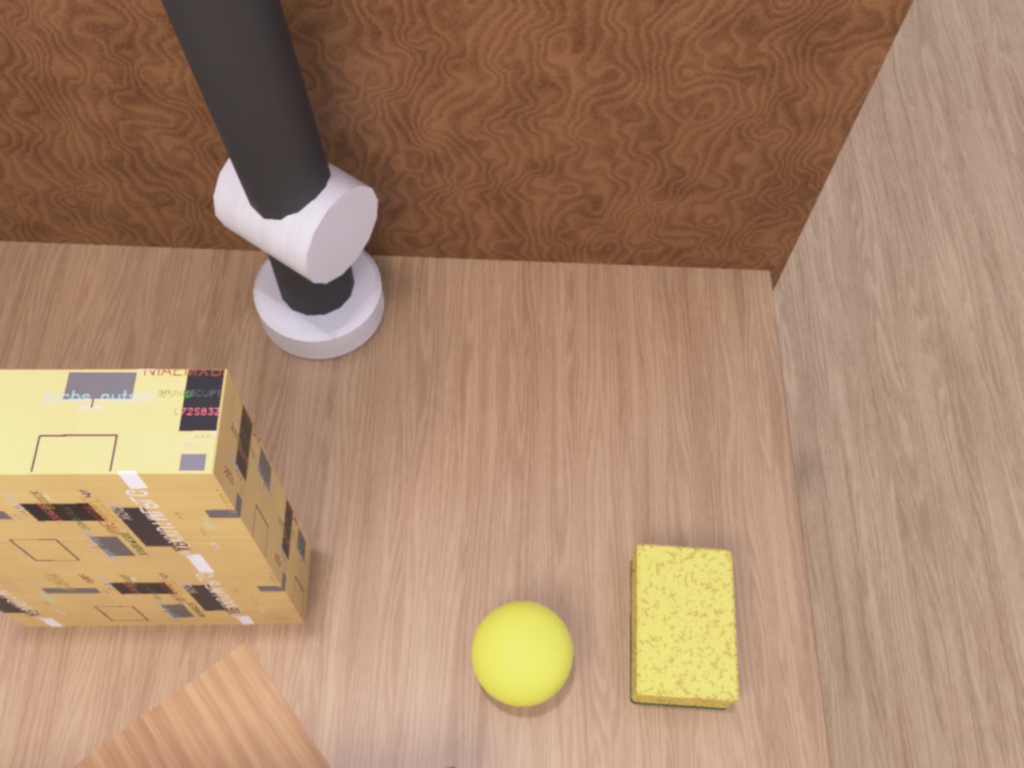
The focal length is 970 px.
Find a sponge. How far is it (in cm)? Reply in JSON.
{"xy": [682, 627], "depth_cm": 64.6}
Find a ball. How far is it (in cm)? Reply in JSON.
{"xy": [522, 653], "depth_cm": 60.4}
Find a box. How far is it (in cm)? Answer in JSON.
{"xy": [141, 503], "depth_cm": 47.0}
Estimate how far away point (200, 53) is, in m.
0.510
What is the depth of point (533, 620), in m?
0.617
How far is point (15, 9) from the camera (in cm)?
60.3
